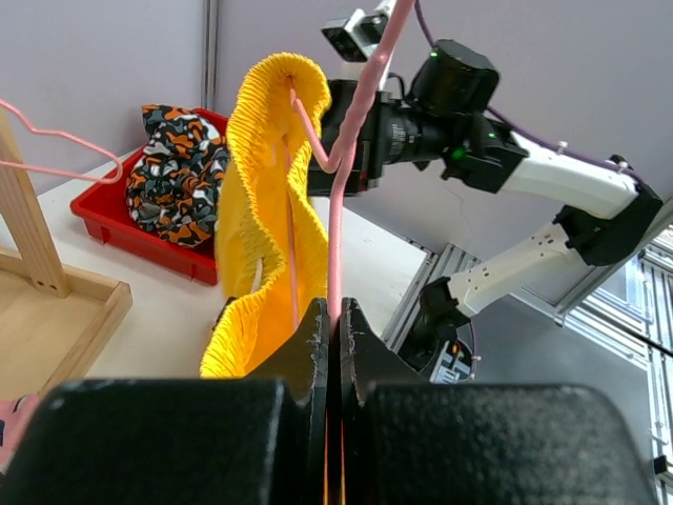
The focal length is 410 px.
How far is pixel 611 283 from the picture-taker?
3.446 feet

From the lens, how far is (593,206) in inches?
19.44

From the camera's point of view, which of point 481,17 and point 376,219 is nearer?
point 481,17

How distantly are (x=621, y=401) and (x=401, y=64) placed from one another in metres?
0.80

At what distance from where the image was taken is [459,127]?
16.51 inches

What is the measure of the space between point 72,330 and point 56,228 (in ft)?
0.78

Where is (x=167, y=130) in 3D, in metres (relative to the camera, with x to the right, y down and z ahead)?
(-0.340, -0.248, 0.819)

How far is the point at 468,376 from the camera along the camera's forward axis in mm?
752

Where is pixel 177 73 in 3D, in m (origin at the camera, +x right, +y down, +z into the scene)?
(-0.376, -0.426, 0.959)

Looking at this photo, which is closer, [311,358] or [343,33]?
[311,358]

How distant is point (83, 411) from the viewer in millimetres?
32

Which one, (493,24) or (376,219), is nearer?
(493,24)

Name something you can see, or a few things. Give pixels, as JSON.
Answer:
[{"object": "pink hanger", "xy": [339, 233]}]

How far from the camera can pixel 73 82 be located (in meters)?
0.74

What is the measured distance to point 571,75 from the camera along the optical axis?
2.264 ft

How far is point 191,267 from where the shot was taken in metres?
0.71

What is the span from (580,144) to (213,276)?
70.6cm

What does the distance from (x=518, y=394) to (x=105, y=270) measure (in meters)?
0.80
